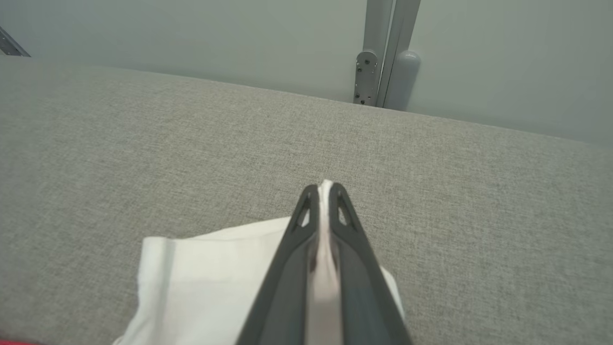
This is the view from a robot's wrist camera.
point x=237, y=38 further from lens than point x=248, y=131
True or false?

True.

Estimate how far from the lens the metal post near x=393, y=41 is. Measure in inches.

16.5 inches.

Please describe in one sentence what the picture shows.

A dark gripper is positioned over a white cloth on a grey, textured surface, with a pale panel and a metal post in the background.

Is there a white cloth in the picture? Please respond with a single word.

Yes

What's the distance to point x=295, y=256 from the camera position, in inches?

2.9 inches.

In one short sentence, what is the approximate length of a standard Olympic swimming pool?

A standard Olympic swimming pool is 50 metres long.

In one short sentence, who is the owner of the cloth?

The photo does not show who owns the cloth.

